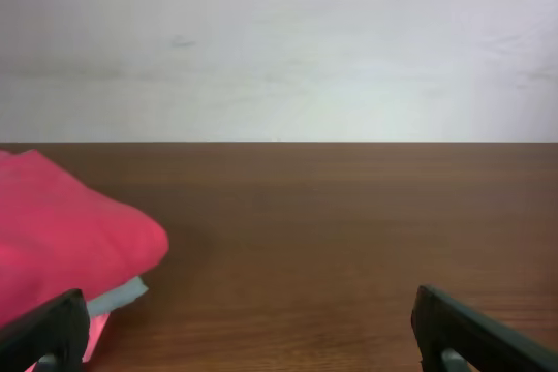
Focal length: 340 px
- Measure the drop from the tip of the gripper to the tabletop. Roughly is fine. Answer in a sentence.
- The fingertips are 17 cm off the tabletop.
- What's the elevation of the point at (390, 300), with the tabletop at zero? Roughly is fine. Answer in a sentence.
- The point at (390, 300) is 0 cm above the tabletop.
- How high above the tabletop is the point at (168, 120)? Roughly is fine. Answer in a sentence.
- Relative to the tabletop, the height of the point at (168, 120) is 4 cm.
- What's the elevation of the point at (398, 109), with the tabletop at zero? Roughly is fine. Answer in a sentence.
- Relative to the tabletop, the height of the point at (398, 109) is 7 cm.
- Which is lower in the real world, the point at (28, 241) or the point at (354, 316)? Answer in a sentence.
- The one that's lower is the point at (354, 316).
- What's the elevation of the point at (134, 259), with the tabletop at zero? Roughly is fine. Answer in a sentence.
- The point at (134, 259) is 7 cm above the tabletop.
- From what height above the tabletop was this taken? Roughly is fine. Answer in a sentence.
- The lens's height over the tabletop is 25 cm.
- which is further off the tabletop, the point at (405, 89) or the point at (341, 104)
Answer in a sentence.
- The one that's higher is the point at (405, 89).
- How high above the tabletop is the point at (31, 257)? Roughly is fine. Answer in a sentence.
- Relative to the tabletop, the height of the point at (31, 257) is 11 cm.
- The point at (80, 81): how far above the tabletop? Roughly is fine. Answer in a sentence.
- Measured up from the tabletop, the point at (80, 81) is at 11 cm.
